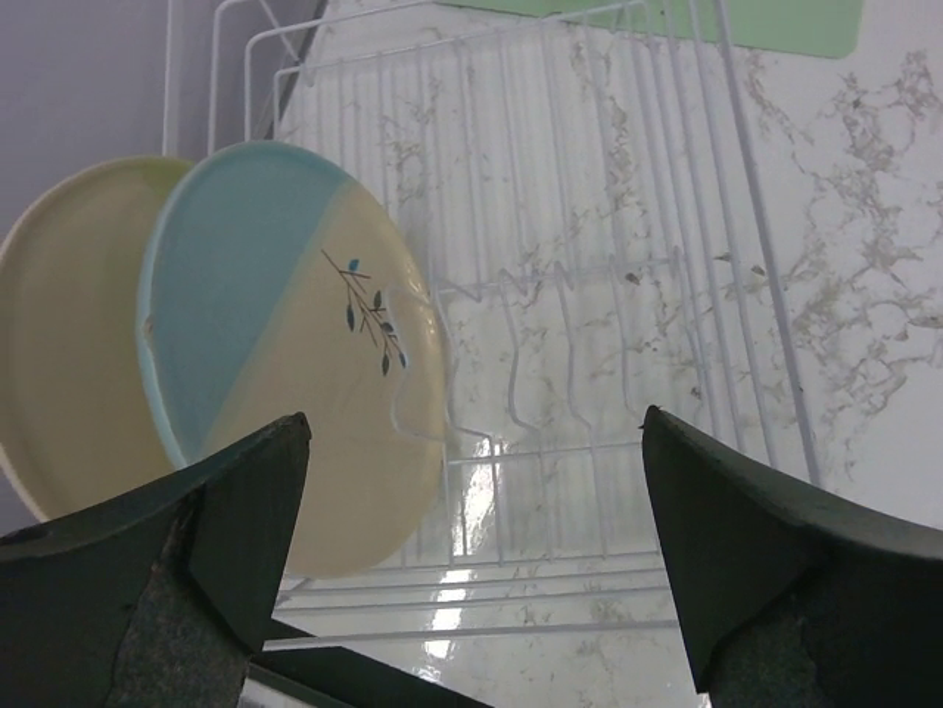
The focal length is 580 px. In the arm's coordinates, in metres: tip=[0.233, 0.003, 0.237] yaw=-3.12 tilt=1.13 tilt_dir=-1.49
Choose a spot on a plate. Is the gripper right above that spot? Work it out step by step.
Plate: pixel (283, 303)
Spot straight below the gripper: (524, 471)
Error right in the picture ≈ -0.101 m
Error up in the picture ≈ 0.069 m
Picture right, in the arm's axes = (cos(yaw), sin(yaw)) = (cos(-3.12), sin(-3.12)) = (-1.000, -0.022)
Picture up, in the arm's axes = (-sin(yaw), cos(yaw)) = (0.022, -1.000)
Move = error right * picture right + error up * picture up = -0.101 * (-1.000, -0.022) + 0.069 * (0.022, -1.000) = (0.103, -0.067) m
Goal = tip + move = (0.233, 0.003) + (0.103, -0.067) = (0.336, -0.064) m
Length of the move = sqrt(0.103^2 + (-0.067)^2) = 0.123 m
Lined up (within 0.02 m)? 0.123 >= 0.02, so no
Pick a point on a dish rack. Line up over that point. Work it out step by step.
Dish rack: pixel (557, 161)
Spot straight below the gripper: (524, 471)
Error right in the picture ≈ 0.029 m
Error up in the picture ≈ 0.212 m
Picture right, in the arm's axes = (cos(yaw), sin(yaw)) = (cos(-3.12), sin(-3.12)) = (-1.000, -0.022)
Picture up, in the arm's axes = (-sin(yaw), cos(yaw)) = (0.022, -1.000)
Move = error right * picture right + error up * picture up = 0.029 * (-1.000, -0.022) + 0.212 * (0.022, -1.000) = (-0.024, -0.213) m
Goal = tip + move = (0.233, 0.003) + (-0.024, -0.213) = (0.209, -0.210) m
Length of the move = sqrt((-0.024)^2 + (-0.213)^2) = 0.214 m
Lined up before the move (within 0.02 m)? 0.214 >= 0.02, so no
